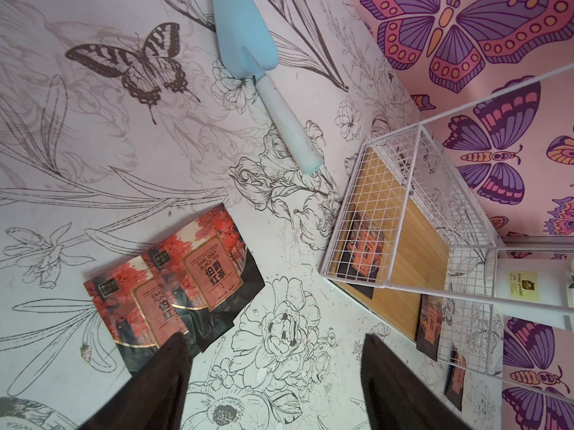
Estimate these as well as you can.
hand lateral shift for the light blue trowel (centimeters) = left 3
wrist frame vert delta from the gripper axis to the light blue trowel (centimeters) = up 11
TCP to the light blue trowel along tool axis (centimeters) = 23
